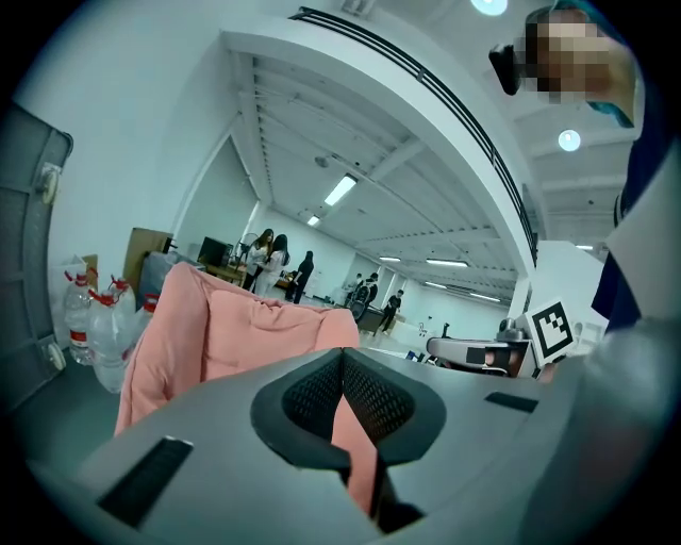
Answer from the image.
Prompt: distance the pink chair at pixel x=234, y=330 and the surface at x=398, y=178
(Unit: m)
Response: 2.65 metres

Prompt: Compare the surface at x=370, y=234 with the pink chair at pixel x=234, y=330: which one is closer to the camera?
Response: The pink chair at pixel x=234, y=330 is closer to the camera.

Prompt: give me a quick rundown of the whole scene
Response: Fisheye view of a big white indoor space with an upper level and ceiling lights. A gripper fills the bottom, with a pink padded seat just past it and plastic bottles off to the left. Several people are standing in the background, and someone with a pixelated face is close by at the top right.

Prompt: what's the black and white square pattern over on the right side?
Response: a fiducial marker tag

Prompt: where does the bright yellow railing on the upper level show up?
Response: the railing's black, not yellow; it curves across the top

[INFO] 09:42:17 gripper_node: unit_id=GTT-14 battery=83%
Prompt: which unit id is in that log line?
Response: GTT-14

